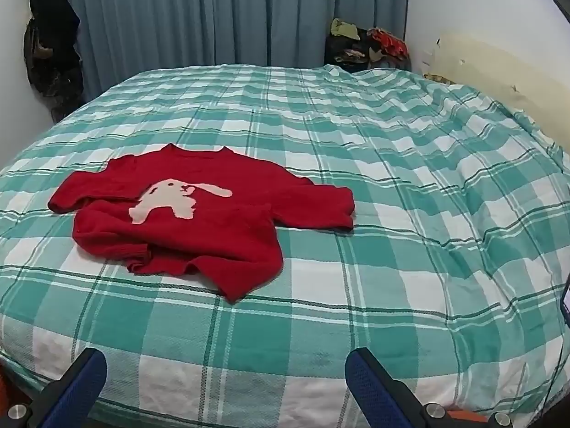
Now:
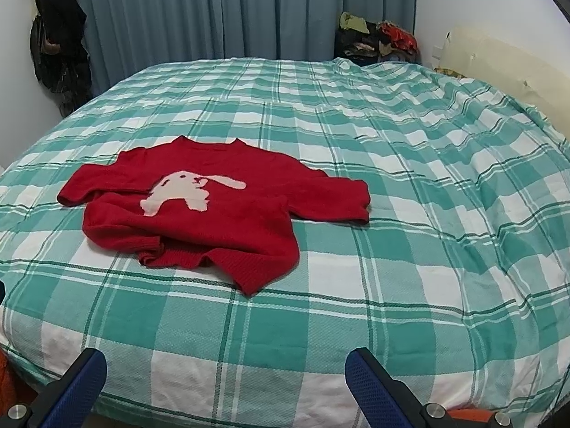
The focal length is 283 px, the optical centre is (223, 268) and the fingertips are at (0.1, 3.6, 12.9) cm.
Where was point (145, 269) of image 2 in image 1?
[133, 275]
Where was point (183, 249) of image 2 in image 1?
[170, 256]
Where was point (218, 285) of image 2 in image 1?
[203, 292]
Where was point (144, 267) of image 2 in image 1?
[132, 274]
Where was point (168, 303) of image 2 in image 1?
[155, 309]
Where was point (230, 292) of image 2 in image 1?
[215, 299]
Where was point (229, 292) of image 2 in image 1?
[214, 299]
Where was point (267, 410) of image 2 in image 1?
[250, 412]
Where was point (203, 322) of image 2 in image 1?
[189, 327]
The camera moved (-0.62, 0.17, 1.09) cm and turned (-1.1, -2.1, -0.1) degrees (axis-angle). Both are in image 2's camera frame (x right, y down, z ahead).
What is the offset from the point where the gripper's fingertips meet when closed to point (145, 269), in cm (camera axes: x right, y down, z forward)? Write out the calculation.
Match in image 1: (133, 275)
Lens distortion: small
Without the rotation = (133, 275) rotated by (1.1, 2.1, 0.1) degrees = (144, 269)
Shift in x = 144 - 145 = -1 px, too small to triangulate
Depth ≈ 36.9 cm
Right of the camera ≈ -10.4 cm
Down from the camera ≈ 0.0 cm
From the fingertips = (right, down, depth) - fingertips = (-10.4, 0.0, 36.9) - (0.1, 3.6, 12.9) = (-10.5, -3.6, 24.0) cm
If I closed now, would that point be between the fingertips? no
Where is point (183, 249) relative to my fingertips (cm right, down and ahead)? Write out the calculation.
Match in image 1: (170, 256)
Lens distortion: small
Without the rotation = (170, 256) rotated by (1.1, 2.1, 0.1) degrees = (181, 251)
Shift in x = 181 - 183 = -2 px, too small to triangulate
Depth ≈ 37.7 cm
Right of the camera = (x - centre x) × depth / focal length = (183 - 223) × 37.7 / 283 = -5.3 cm
Down from the camera = (y - centre y) × depth / focal length = (249 - 268) × 37.7 / 283 = -2.5 cm
From the fingertips = (right, down, depth) - fingertips = (-5.3, -2.5, 37.7) - (0.1, 3.6, 12.9) = (-5.4, -6.1, 24.8) cm
If I closed now, would that point be between the fingertips? no
